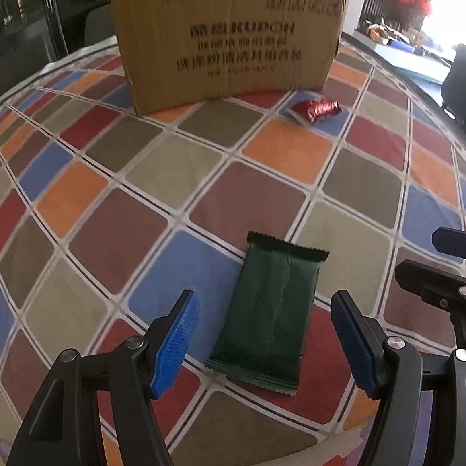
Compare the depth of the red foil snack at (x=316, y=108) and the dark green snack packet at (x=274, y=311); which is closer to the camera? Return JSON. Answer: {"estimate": "dark green snack packet"}
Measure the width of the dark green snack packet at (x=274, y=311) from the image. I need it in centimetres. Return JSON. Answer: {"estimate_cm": 4.7}
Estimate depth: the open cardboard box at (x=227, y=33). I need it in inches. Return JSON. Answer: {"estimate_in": 6.9}
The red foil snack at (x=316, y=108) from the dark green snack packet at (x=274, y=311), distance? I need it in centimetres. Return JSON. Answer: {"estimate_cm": 19.7}
